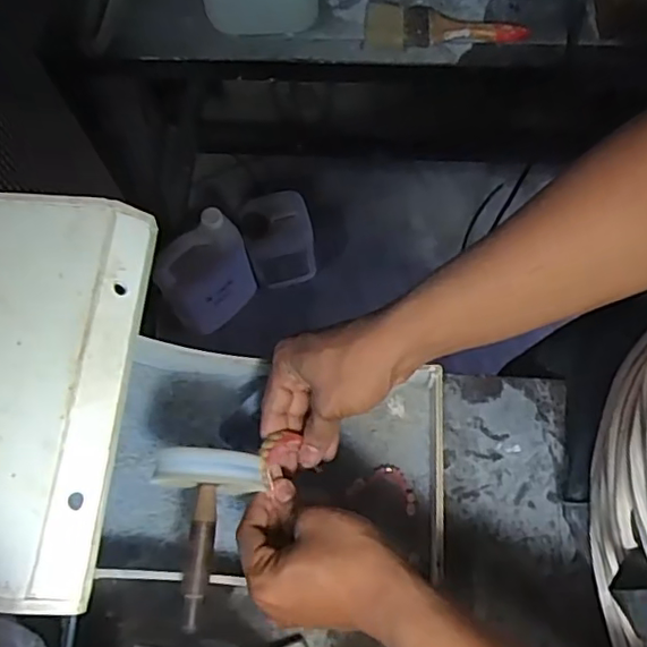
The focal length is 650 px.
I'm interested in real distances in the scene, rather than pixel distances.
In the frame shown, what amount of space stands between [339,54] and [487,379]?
17.20 inches

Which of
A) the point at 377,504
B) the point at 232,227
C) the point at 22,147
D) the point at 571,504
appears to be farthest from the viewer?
the point at 232,227

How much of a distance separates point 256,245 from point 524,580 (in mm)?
867

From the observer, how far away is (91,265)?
31.4cm

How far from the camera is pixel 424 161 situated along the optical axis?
148.9cm

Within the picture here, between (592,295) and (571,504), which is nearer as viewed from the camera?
(592,295)

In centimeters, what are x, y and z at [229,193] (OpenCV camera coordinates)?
(-23.4, -32.5, 159.4)

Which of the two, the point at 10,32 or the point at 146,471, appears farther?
the point at 10,32

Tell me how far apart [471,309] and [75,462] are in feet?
0.856

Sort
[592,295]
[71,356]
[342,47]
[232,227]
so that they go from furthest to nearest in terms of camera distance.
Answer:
[232,227], [342,47], [592,295], [71,356]

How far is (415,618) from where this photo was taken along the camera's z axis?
1.252ft

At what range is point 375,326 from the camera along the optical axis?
446mm

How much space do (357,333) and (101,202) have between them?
199 millimetres

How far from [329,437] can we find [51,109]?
0.821 m

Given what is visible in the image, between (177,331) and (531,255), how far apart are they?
1.018 meters

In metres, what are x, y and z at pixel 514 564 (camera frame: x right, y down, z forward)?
(0.167, 0.209, 0.575)

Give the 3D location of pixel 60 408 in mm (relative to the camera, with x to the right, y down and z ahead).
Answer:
(-117, 38, 291)

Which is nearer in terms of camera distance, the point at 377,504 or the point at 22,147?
the point at 377,504

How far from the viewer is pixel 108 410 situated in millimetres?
303

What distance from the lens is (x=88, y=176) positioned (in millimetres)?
1138

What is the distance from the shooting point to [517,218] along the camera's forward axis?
41.3cm

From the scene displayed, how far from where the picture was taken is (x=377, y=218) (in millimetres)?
1509

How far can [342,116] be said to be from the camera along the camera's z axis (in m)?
1.372
